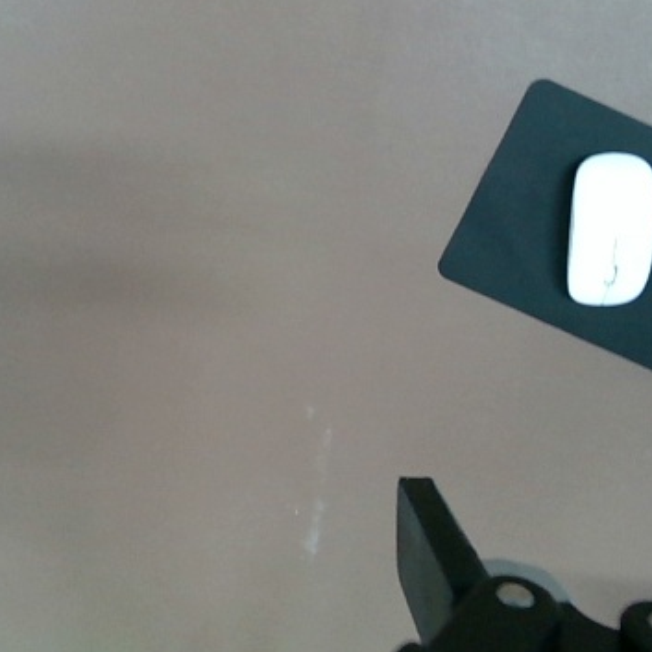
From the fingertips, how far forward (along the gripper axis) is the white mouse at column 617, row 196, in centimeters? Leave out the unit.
34.4

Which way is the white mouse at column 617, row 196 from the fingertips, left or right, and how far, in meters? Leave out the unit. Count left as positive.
-0.280

